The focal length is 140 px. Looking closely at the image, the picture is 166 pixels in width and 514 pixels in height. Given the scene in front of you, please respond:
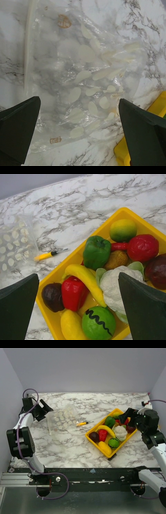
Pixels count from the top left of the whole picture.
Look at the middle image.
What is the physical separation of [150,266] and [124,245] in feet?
0.299

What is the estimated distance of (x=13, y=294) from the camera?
9.4 cm

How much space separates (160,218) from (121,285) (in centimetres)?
34.2

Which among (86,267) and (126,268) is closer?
(126,268)

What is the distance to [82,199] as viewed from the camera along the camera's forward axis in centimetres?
52.7

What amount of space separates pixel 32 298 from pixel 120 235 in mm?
290

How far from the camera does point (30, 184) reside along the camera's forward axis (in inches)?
25.80

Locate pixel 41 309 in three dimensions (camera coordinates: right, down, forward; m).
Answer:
(-0.117, 0.147, 0.381)

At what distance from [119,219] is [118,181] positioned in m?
0.198

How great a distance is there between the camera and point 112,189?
19.12 inches

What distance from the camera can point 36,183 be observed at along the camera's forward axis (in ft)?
2.115

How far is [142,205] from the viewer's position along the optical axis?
0.421 metres

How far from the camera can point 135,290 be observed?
0.099 metres

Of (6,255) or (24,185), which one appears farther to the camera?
(24,185)

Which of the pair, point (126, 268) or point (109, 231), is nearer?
point (126, 268)

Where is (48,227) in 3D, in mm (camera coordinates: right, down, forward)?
(-140, -119, 552)

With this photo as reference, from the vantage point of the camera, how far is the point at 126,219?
37.4cm
